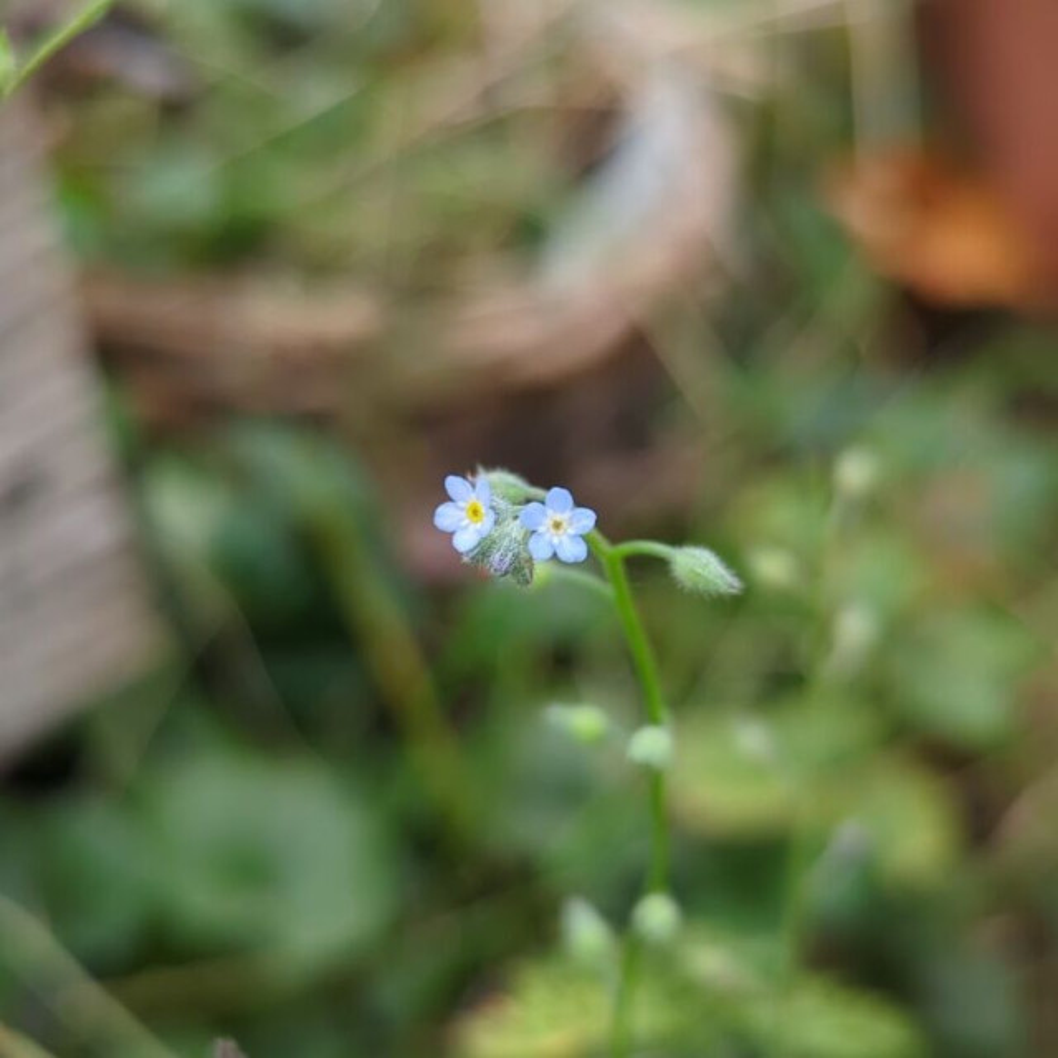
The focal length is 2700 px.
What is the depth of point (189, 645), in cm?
28.5
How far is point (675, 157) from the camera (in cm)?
32.0
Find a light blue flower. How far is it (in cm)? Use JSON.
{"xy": [467, 513], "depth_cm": 16.8}
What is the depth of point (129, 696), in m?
0.278
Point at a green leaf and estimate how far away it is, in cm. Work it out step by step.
Position in the image: (270, 857)
Edge pixels: (147, 800), (389, 916)
Size in pixels = √((389 - 147)² + (916 - 800)²) = 268 px
Real size ≈ 2.6 cm
Distance from the camera = focal length × real size / size in pixels = 2700 × 2.6 / 268 = 26.2 cm
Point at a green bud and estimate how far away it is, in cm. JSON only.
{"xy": [505, 548], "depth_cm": 16.1}
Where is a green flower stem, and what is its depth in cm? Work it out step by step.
Position in the image: (658, 781)
Edge pixels: (629, 1053), (633, 543)
Size in pixels = √((633 - 629)² + (1053 - 543)²) = 510 px
Real size ≈ 3.4 cm
Distance from the camera = focal length × real size / size in pixels = 2700 × 3.4 / 510 = 18.0 cm
